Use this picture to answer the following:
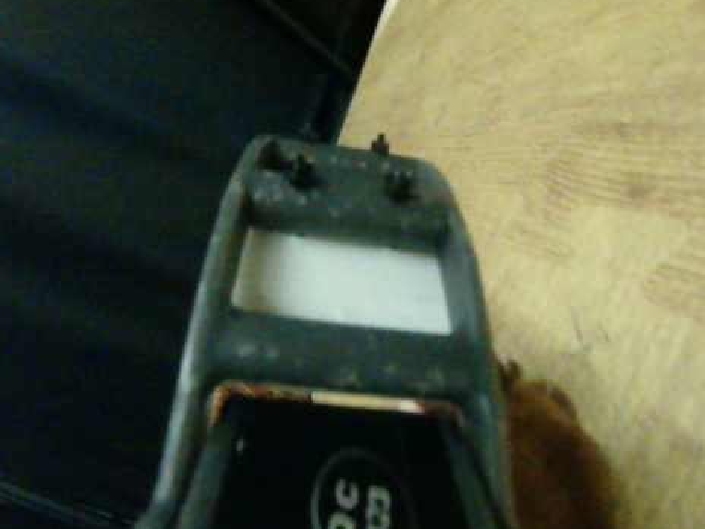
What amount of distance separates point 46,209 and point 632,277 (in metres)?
0.78

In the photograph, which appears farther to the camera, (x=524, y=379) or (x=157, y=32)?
(x=157, y=32)

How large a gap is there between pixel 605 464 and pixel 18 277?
79.5 centimetres

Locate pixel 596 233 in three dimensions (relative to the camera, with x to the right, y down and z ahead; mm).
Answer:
(71, -9, 142)

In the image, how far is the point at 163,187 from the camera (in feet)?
2.42

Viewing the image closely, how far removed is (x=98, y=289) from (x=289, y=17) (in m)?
0.56

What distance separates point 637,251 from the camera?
0.13 meters

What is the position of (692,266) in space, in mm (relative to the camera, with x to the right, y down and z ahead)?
(77, 1, 112)

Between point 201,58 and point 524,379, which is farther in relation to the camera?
point 201,58

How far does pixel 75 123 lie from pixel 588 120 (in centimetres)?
75.1

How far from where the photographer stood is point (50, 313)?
2.267 ft

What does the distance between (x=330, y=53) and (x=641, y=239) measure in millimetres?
761

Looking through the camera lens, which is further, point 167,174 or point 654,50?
point 167,174

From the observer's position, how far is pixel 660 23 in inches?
5.78

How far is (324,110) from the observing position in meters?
0.82

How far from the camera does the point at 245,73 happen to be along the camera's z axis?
2.509 feet

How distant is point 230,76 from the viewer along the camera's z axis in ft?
2.48

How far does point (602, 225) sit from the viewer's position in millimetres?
141

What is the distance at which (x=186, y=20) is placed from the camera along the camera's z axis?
0.71 meters

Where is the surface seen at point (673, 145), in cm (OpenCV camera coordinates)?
(8.5, -3.2, 12.8)

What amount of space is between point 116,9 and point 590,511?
2.746 ft
